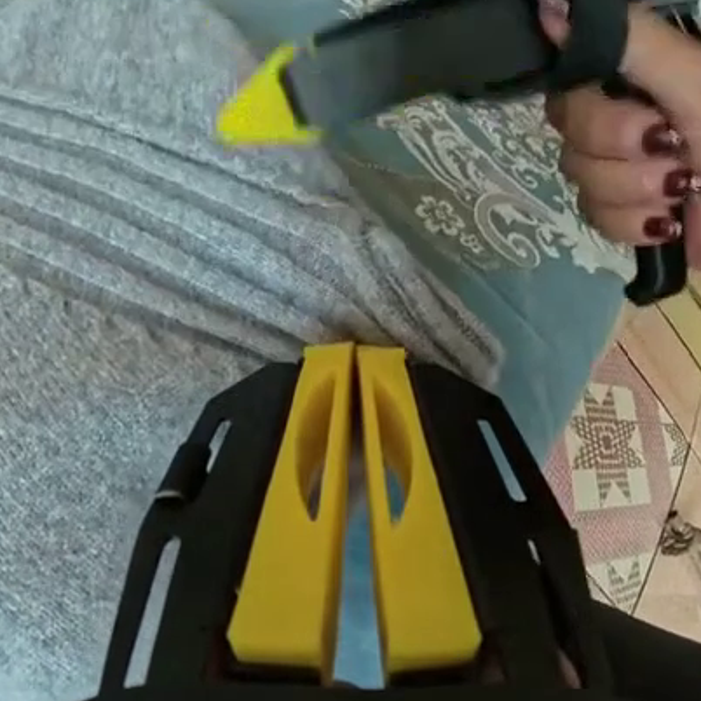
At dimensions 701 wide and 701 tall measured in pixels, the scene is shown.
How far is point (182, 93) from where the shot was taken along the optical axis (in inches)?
7.65

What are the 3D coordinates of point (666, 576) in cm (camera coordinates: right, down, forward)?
(91.9, 64.7, 114.9)

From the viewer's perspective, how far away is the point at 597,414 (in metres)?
1.247

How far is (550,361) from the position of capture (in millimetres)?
351

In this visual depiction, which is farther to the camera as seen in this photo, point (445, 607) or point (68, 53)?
point (68, 53)

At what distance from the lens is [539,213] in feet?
1.356

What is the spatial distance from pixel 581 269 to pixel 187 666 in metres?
0.433

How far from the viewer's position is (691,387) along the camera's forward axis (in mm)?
1576

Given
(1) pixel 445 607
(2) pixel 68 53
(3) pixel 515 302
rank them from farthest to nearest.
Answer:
(3) pixel 515 302 > (2) pixel 68 53 > (1) pixel 445 607

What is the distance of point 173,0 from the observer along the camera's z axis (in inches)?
8.20

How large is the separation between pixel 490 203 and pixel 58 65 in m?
0.328

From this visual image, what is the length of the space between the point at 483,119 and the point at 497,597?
477 mm

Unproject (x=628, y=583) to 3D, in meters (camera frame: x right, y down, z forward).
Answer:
(0.727, 0.602, 1.066)

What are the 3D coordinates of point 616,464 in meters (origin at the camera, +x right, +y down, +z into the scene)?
(0.730, 0.308, 1.203)

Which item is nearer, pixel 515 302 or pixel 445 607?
pixel 445 607

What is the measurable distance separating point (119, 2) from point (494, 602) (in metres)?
0.293

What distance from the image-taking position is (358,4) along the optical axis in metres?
0.456

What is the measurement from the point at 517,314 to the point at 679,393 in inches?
62.51

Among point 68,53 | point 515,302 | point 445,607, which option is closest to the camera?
point 445,607

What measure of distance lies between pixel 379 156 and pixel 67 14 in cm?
23.7

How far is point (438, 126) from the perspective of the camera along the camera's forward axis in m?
0.408

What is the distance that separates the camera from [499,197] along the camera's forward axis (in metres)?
0.399
